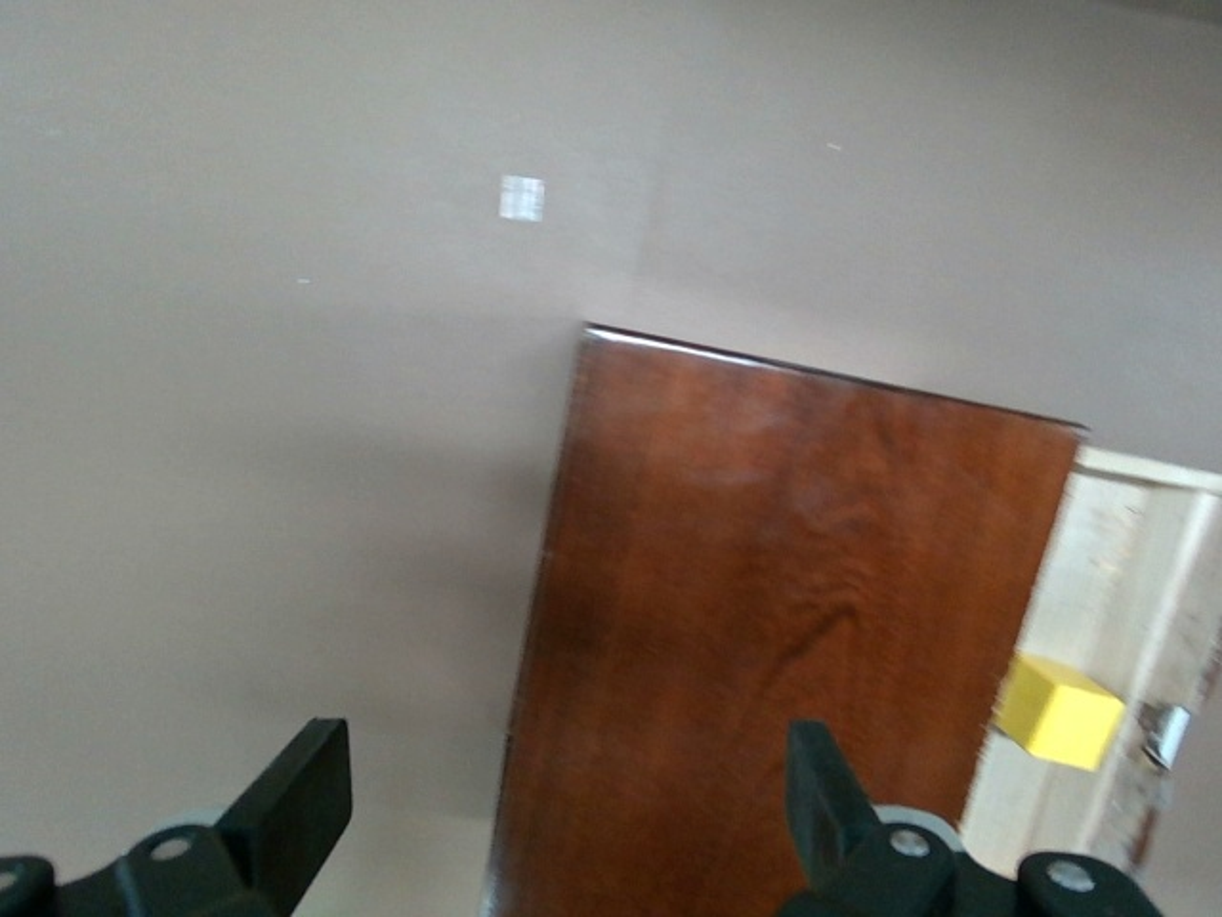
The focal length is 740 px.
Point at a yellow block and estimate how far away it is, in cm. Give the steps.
Pixel: (1060, 713)
Opposite edges: (1036, 758), (1076, 671)
Apparent size = √((1076 - 1036)² + (758 - 671)²) = 96 px
Physical size ≈ 6.3 cm
Depth = focal length × physical size / apparent size = 740 × 6.3 / 96 = 48.6 cm
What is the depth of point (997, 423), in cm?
36.6
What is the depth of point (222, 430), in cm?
54.5
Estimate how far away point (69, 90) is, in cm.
49.4
